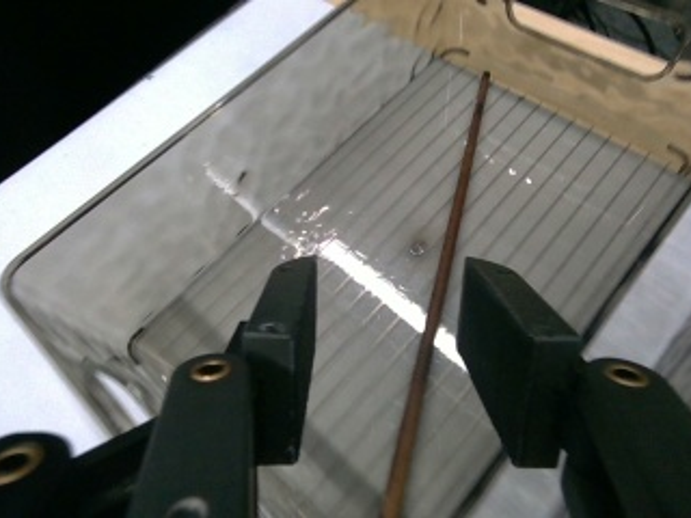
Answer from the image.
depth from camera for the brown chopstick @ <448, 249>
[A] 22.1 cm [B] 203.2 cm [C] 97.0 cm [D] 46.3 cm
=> A
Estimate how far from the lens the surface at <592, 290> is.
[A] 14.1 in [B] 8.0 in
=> B
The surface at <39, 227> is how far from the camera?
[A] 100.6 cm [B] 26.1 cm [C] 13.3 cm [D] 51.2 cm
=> B
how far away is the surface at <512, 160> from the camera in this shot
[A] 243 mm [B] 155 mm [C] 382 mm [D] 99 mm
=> A
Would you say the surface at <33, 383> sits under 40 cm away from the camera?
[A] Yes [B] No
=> A
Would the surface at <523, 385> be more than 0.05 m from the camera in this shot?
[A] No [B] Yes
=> B
